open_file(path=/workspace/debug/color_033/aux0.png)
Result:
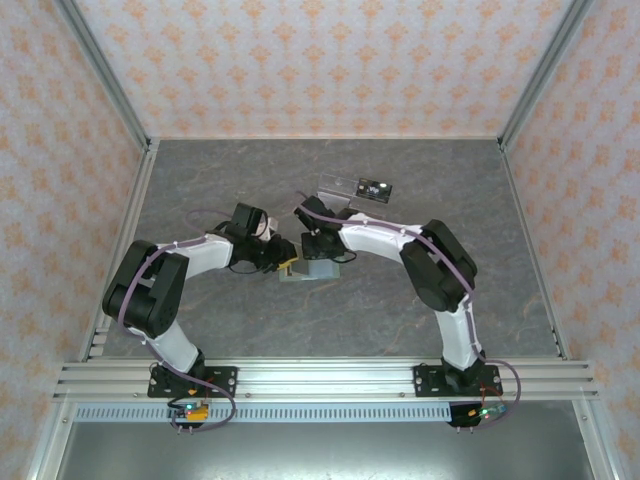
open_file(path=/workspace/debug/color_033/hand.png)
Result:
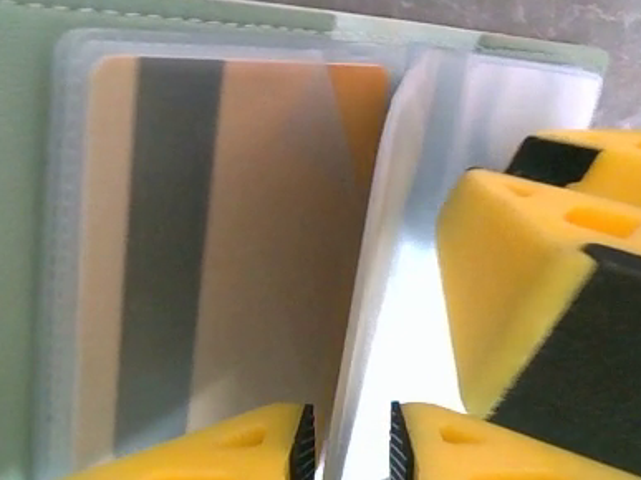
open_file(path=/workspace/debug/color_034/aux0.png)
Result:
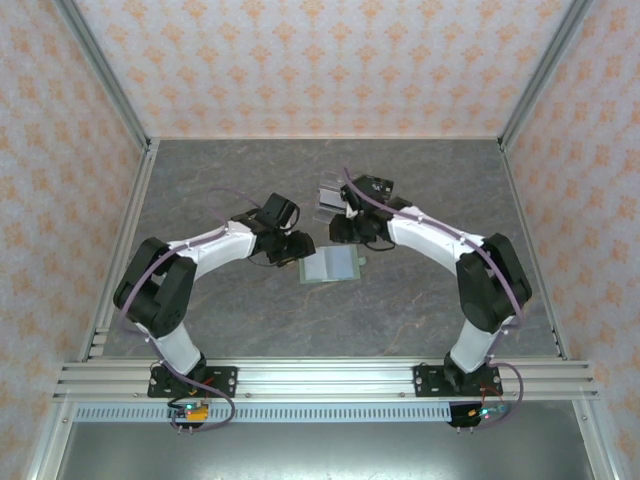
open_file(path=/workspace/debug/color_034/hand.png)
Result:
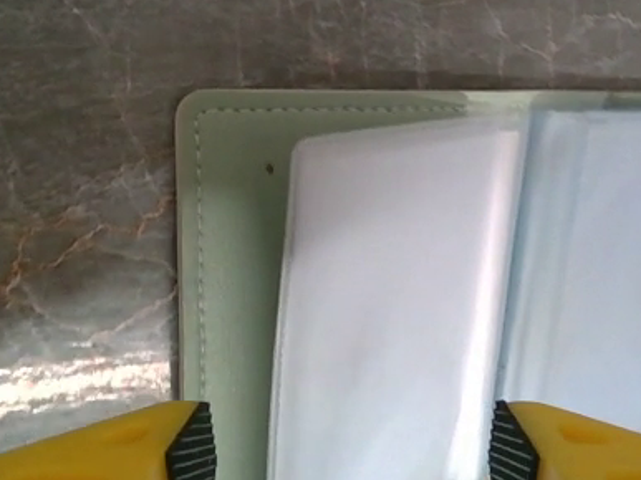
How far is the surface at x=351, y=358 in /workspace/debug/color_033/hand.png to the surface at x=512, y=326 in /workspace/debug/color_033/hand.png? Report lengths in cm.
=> 4.1
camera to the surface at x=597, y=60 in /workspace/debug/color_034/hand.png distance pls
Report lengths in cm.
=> 14.8
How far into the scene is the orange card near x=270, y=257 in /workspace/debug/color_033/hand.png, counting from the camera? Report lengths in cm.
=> 11.0
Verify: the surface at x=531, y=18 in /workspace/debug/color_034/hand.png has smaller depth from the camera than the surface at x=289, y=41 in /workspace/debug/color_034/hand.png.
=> Nope.
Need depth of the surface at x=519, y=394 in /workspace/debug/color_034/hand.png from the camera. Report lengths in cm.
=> 16.1
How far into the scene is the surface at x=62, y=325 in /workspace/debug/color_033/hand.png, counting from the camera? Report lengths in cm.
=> 8.9
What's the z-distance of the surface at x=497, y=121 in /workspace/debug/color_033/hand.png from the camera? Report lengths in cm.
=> 14.3
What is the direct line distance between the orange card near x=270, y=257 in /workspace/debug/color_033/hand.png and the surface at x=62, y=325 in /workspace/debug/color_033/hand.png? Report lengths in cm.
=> 3.5
